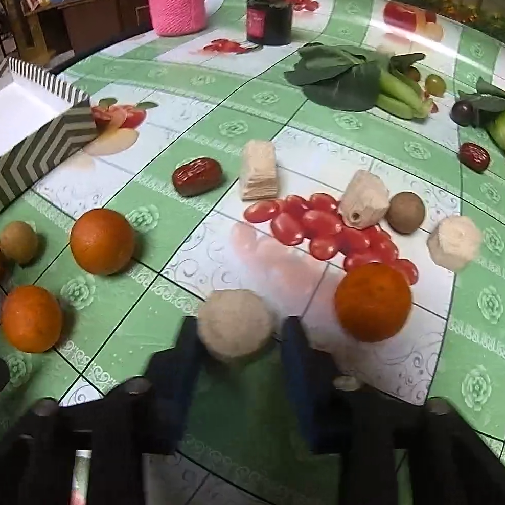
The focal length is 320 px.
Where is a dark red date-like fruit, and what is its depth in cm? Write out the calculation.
Pixel: (201, 175)
Endpoints: (174, 186), (221, 167)
Size in the image = √((221 - 174)² + (186 - 167)²) = 51 px
Physical size ≈ 2.8 cm
Depth = focal length × physical size / size in the image = 320 × 2.8 / 51 = 17.6 cm
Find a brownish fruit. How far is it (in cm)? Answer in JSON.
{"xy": [101, 237], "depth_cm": 12.7}
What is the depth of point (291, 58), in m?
0.301
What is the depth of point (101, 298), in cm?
14.0
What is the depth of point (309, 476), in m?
0.094
